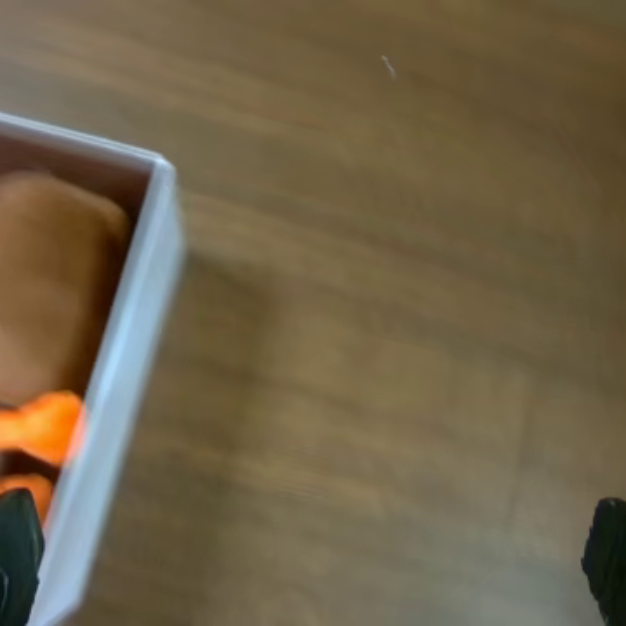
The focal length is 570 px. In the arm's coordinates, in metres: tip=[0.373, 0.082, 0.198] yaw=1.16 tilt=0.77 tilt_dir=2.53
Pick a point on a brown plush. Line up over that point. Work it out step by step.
Brown plush: pixel (6, 338)
Spot straight below the gripper: (246, 504)
Gap right in the image ≈ -0.101 m
Gap up in the image ≈ 0.062 m
Image right, in the arm's axes = (cos(yaw), sin(yaw)) = (cos(1.16), sin(1.16)) = (0.399, 0.917)
Image up, in the arm's axes = (-sin(yaw), cos(yaw)) = (-0.917, 0.399)
Move = gap right * image right + gap up * image up = -0.101 * (0.399, 0.917) + 0.062 * (-0.917, 0.399) = (-0.097, -0.068) m
Goal = tip + move = (0.373, 0.082) + (-0.097, -0.068) = (0.276, 0.014) m
Distance to move = sqrt((-0.097)^2 + (-0.068)^2) = 0.118 m
Lined up to begin with (within 0.02 m)? 0.118 >= 0.02, so no
